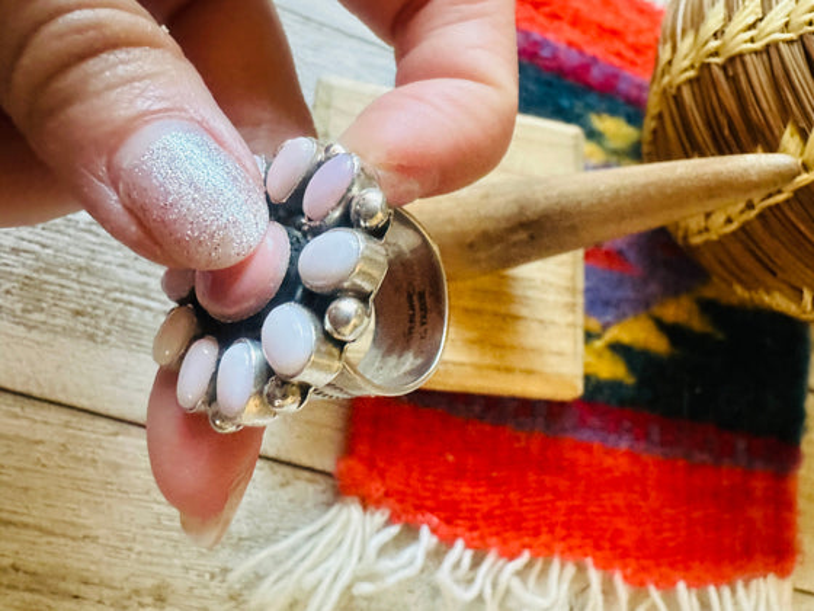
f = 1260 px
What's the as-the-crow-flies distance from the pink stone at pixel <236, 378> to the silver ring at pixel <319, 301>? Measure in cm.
1.4 cm
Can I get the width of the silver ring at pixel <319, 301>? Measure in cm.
3.6 cm
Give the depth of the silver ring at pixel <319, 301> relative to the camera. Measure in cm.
15.1 cm
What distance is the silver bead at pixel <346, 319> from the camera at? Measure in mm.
146 mm
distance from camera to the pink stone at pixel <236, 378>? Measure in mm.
152 mm
